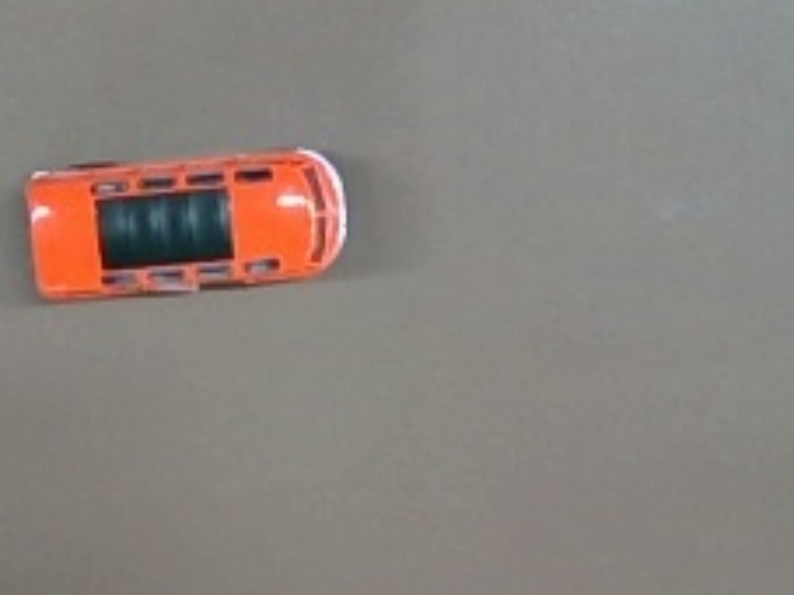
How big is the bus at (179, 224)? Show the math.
Physical span ≈ 11.9 cm
Edge pixels: (29, 234), (344, 214)
Span in the image = sqrt((344 - 29)^2 + (234 - 214)^2) = 316 px
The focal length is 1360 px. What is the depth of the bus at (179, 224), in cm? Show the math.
Distance = focal length * physical span / span in the image = 1360 * 11.9 / 316 = 51.2 cm
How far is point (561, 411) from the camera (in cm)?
57.0
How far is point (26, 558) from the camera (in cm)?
58.1
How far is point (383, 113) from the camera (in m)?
0.55
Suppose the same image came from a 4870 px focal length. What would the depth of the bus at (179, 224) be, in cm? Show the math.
Distance = focal length * physical span / span in the image = 4870 * 11.9 / 316 = 183.4 cm
